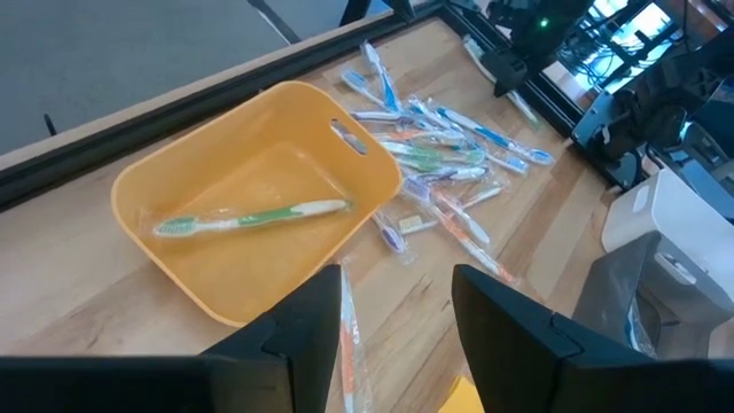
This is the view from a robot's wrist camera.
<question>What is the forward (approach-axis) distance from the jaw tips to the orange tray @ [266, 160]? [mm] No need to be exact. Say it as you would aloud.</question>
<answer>Two hundred seventy-nine millimetres.</answer>
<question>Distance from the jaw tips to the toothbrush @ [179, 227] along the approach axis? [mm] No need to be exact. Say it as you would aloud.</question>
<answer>One hundred seventy-four millimetres.</answer>
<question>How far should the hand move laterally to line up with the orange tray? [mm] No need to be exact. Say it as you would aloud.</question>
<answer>One hundred seventeen millimetres to the left.</answer>
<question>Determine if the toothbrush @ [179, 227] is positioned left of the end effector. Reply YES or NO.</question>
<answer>YES.</answer>
